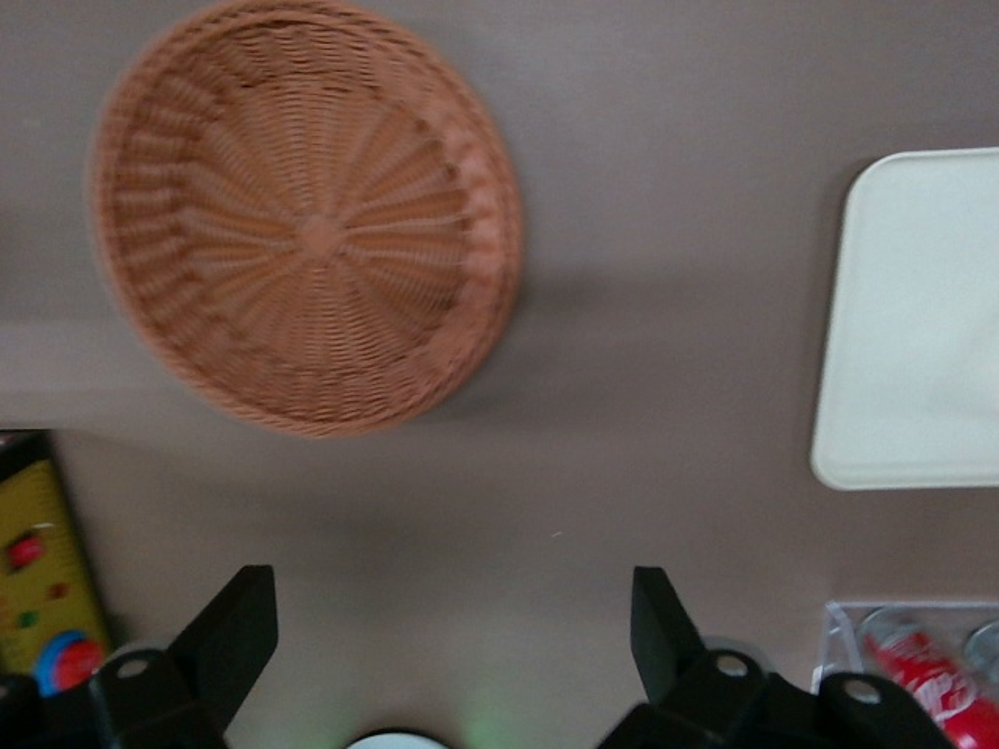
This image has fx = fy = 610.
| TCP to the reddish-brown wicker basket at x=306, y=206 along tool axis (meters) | 0.32 |
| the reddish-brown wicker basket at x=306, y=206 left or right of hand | left |
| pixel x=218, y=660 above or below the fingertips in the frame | below |
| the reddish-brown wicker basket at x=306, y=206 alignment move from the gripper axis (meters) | left 0.13, up 0.13 |
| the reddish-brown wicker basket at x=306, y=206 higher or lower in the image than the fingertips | higher |
